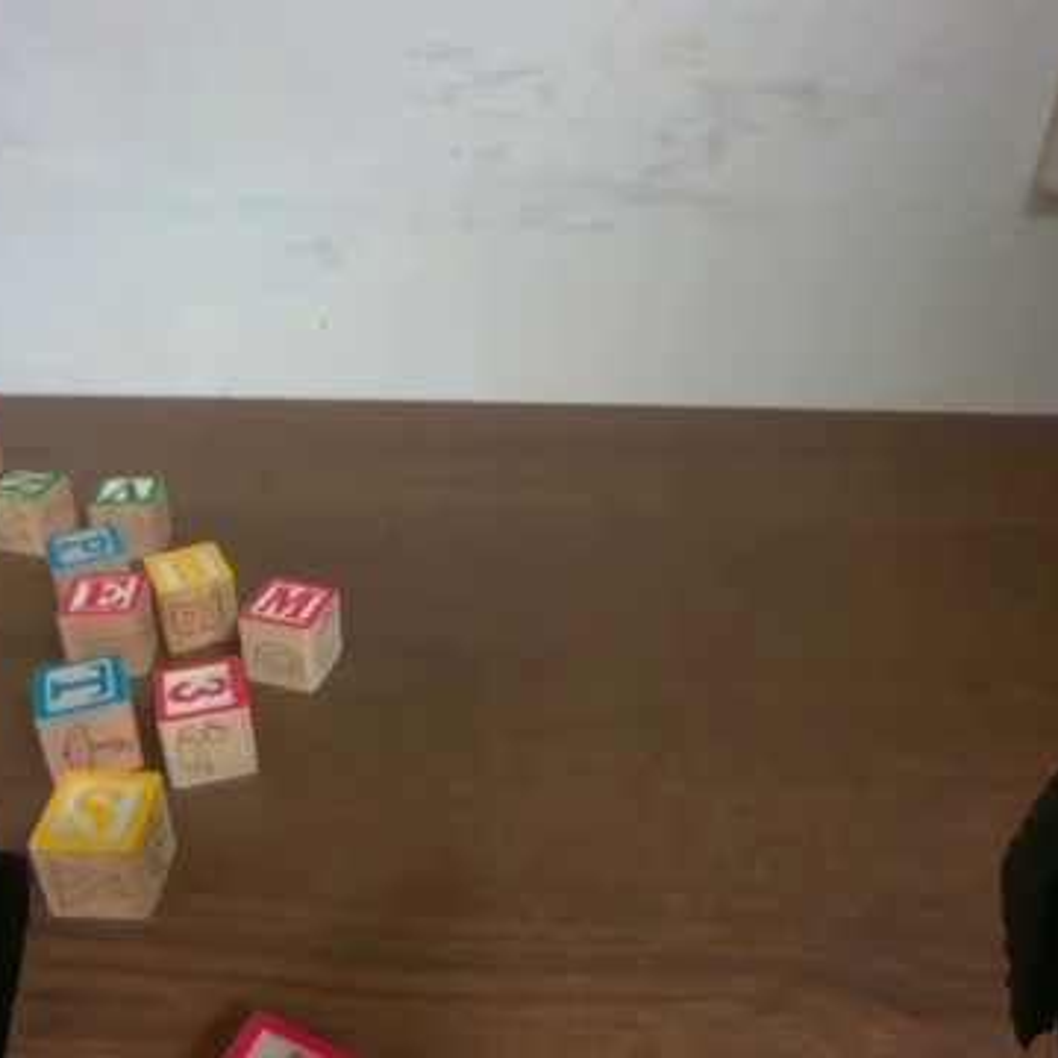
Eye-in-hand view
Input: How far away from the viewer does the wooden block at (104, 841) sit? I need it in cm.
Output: About 27.2 centimeters from the camera.
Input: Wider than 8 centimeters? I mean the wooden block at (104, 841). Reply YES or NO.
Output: NO
